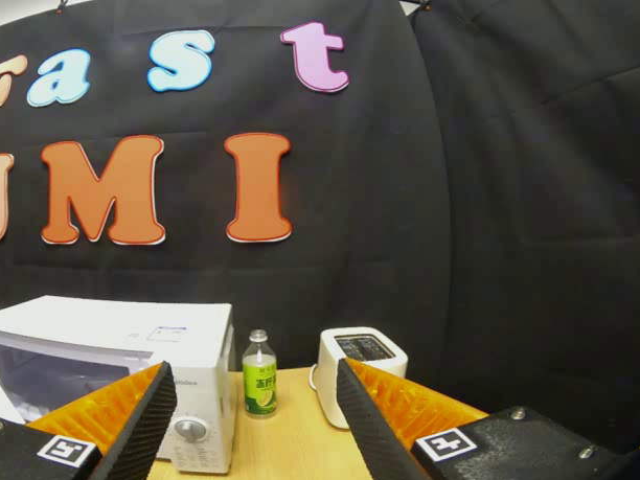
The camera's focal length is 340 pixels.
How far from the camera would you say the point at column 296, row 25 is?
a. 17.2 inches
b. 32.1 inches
b.
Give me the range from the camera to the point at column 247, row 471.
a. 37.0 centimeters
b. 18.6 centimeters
a.
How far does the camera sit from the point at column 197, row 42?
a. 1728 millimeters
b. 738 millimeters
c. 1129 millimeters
b.
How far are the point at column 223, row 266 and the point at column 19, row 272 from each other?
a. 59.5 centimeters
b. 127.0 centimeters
a.
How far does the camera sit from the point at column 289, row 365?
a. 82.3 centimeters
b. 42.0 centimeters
a.
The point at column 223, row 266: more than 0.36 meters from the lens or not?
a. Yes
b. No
a.
